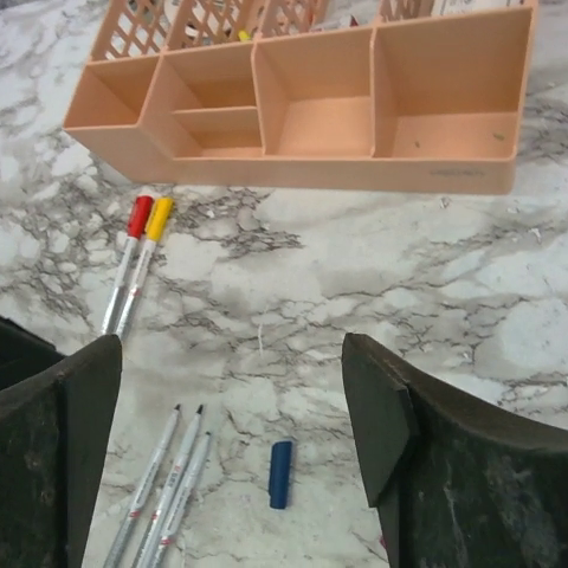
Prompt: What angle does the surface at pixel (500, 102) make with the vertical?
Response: 1°.

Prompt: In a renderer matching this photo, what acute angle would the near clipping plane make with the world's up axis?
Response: 62°.

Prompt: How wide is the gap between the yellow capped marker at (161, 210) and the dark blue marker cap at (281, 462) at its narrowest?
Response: 6 inches.

